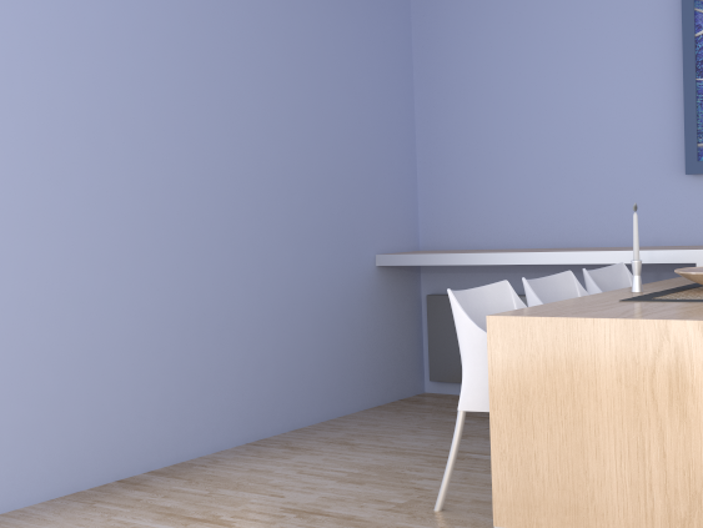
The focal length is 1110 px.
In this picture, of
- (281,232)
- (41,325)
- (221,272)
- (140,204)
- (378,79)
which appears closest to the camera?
(41,325)

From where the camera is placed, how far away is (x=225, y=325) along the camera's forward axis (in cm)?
513

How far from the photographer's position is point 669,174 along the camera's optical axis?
5.64 metres

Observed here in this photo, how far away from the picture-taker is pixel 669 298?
397 centimetres

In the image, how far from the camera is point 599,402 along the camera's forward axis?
3.42 metres

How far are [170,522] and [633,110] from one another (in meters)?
3.25

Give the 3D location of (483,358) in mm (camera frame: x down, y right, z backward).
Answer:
(327, 455, -3826)

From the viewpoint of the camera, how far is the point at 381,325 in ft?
20.3

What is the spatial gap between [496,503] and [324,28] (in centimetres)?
299

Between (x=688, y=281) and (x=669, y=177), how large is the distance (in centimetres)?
98

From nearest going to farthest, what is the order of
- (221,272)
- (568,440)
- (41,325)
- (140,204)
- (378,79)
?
(568,440) → (41,325) → (140,204) → (221,272) → (378,79)

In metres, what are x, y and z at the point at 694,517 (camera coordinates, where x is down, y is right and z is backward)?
(0.74, 1.00, -3.27)

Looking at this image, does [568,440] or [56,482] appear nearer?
[568,440]

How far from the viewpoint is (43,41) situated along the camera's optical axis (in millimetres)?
4286

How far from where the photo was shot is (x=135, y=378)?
466 centimetres

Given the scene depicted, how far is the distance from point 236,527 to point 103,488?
34.5 inches

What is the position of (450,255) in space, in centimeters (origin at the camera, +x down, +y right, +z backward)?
(-5, 52, -587)

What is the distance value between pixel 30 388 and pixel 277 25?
2.25 metres

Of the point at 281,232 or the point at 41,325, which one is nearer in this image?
the point at 41,325

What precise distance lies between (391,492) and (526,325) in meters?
1.04

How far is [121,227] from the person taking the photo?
461 centimetres

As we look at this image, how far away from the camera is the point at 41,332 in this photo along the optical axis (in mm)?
4263
